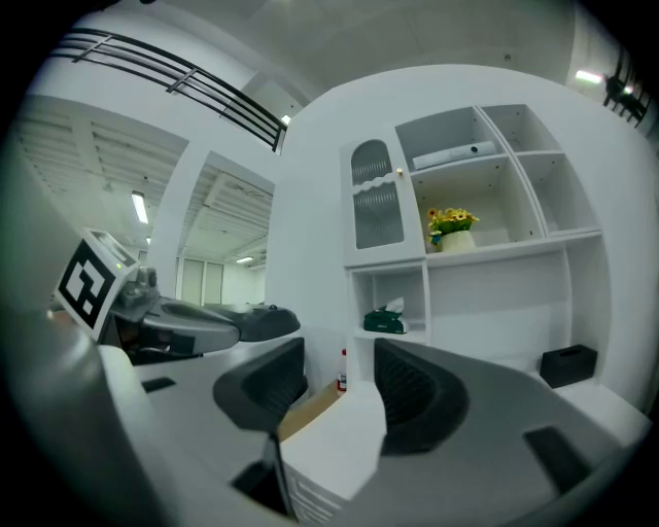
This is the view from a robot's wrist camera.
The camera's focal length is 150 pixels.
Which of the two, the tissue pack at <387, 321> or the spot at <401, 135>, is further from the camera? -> the spot at <401, 135>
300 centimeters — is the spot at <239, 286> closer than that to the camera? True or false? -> false
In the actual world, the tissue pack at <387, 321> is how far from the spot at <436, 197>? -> 58.2 centimeters
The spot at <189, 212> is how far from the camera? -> 225.0 centimeters
